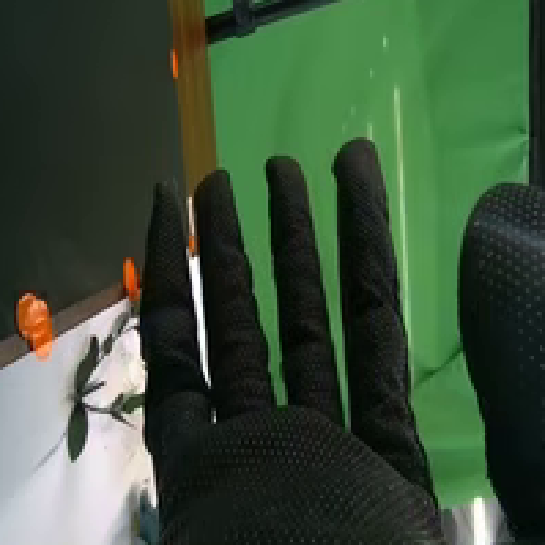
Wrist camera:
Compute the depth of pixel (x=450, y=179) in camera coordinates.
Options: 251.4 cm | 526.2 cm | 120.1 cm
120.1 cm
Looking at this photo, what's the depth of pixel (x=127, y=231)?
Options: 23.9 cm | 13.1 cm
23.9 cm
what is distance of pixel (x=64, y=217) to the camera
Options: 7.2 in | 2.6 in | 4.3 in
7.2 in
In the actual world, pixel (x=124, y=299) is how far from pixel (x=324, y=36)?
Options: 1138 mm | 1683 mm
1138 mm
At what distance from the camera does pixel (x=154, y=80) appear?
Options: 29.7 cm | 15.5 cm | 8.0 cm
29.7 cm
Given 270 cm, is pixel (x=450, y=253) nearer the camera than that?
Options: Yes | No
Yes
